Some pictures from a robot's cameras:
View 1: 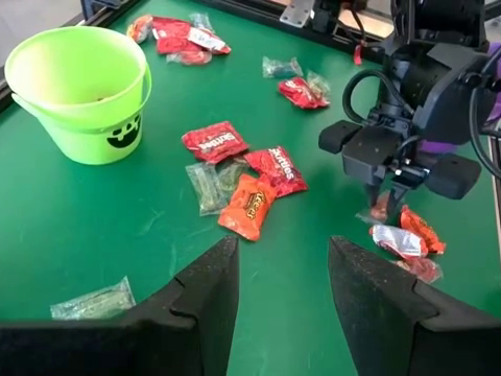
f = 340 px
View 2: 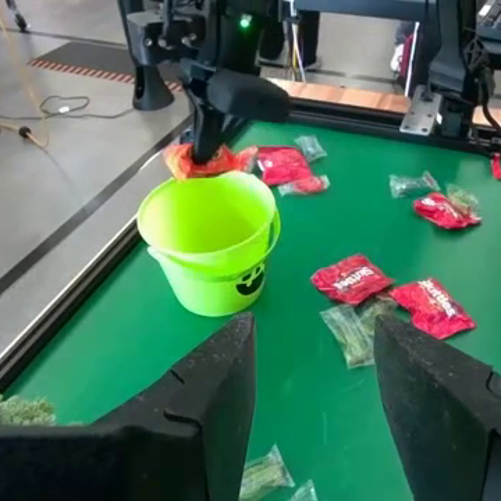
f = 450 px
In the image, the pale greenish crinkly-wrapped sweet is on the right.
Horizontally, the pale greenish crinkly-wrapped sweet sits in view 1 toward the left.
